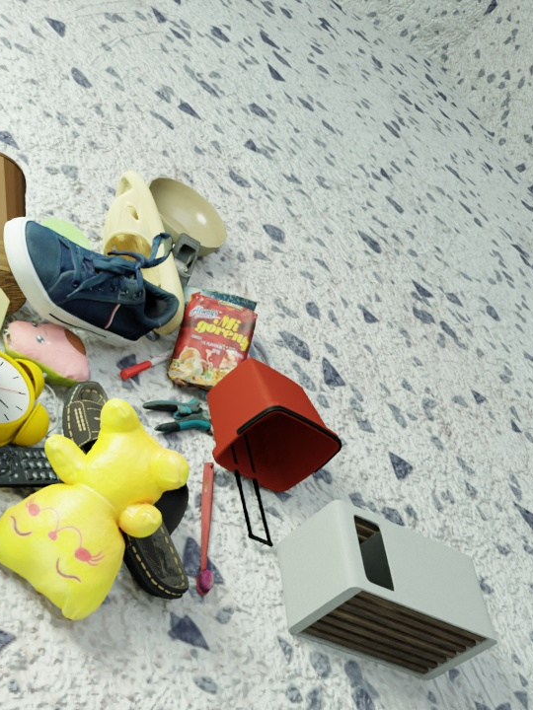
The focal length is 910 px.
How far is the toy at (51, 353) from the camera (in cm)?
105.0
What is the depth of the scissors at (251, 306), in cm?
137.9
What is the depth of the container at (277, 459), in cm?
112.6
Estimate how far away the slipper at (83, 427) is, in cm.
97.5
